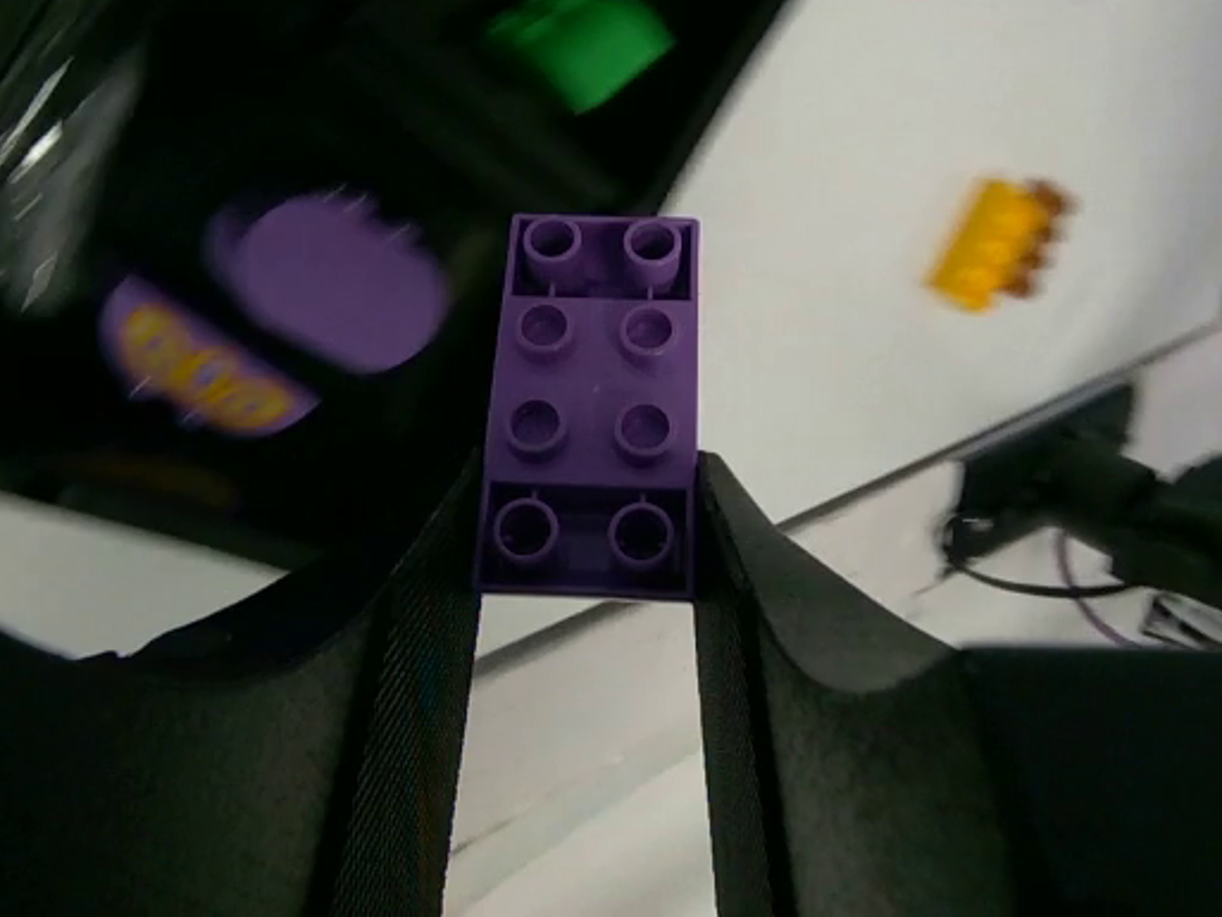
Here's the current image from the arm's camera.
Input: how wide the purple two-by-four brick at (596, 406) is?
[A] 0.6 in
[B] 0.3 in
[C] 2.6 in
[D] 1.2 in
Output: [D] 1.2 in
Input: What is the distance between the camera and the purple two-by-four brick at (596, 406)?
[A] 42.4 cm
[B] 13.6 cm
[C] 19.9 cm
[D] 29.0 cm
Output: [B] 13.6 cm
